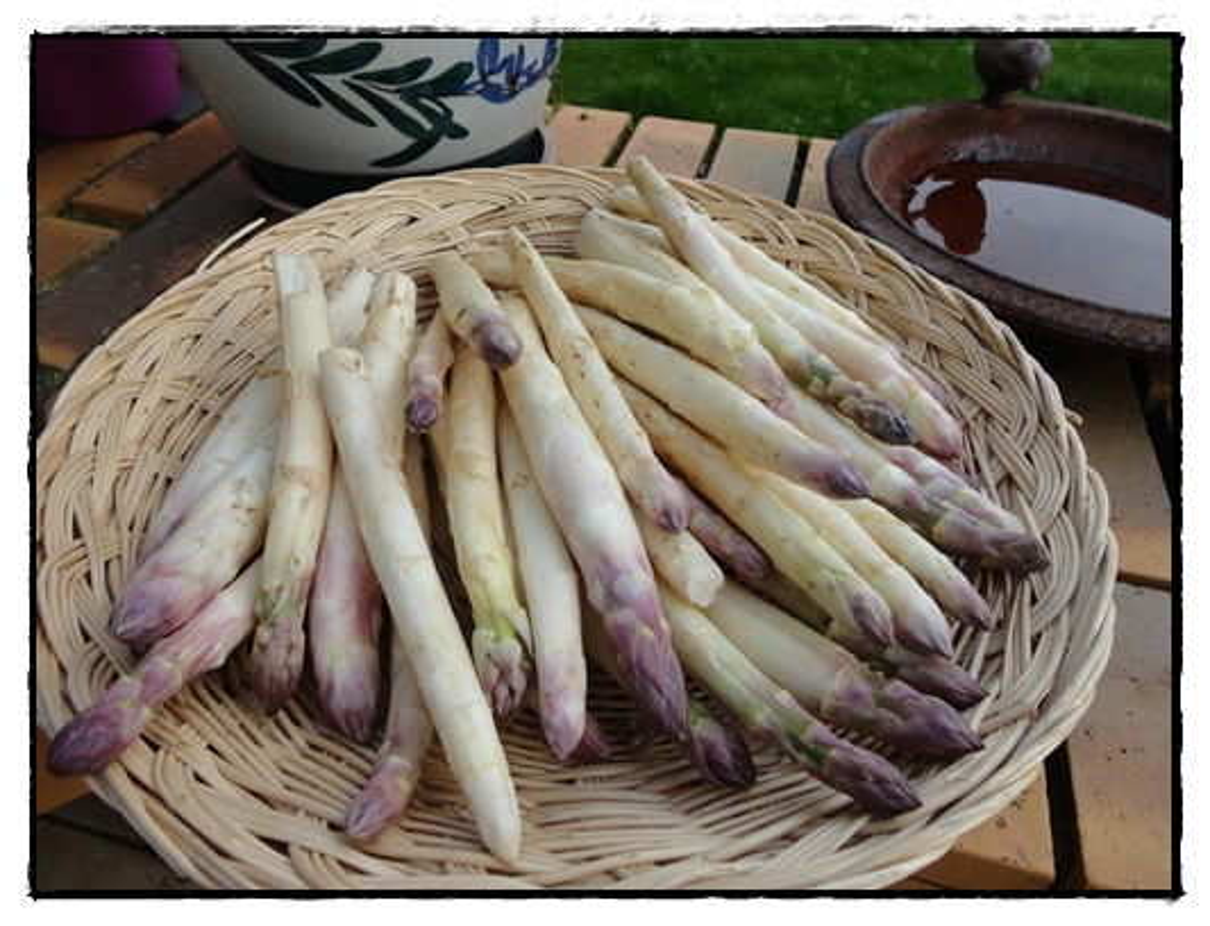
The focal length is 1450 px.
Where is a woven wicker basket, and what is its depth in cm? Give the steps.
Pixel: (570, 811)
Edge pixels: (44, 575), (1106, 611)
Size in the image = √((1106 − 44)² + (611 − 575)²) = 1063 px
True size ≈ 39.2 cm
Depth = focal length × true size / size in the image = 1450 × 39.2 / 1063 = 53.5 cm
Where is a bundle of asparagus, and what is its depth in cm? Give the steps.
Pixel: (575, 520)
Edge pixels: (153, 534), (1038, 541)
Size in the image = √((1038 − 153)² + (541 − 534)²) = 885 px
True size ≈ 33.0 cm
Depth = focal length × true size / size in the image = 1450 × 33.0 / 885 = 54.1 cm
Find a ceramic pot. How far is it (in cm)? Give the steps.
Pixel: (373, 103)
Edge pixels: (209, 103), (545, 98)
Size in the image = √((545 − 209)² + (103 − 98)²) = 336 px
True size ≈ 18.0 cm
Depth = focal length × true size / size in the image = 1450 × 18.0 / 336 = 77.7 cm
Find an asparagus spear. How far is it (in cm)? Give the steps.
Pixel: (421, 602)
Edge pixels: (330, 352), (511, 861)
Size in the image = √((511 − 330)² + (861 − 352)²) = 540 px
True size ≈ 18.9 cm
Depth = focal length × true size / size in the image = 1450 × 18.9 / 540 = 50.7 cm
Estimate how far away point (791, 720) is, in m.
0.502
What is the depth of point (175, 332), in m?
0.624
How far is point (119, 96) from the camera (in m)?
0.962
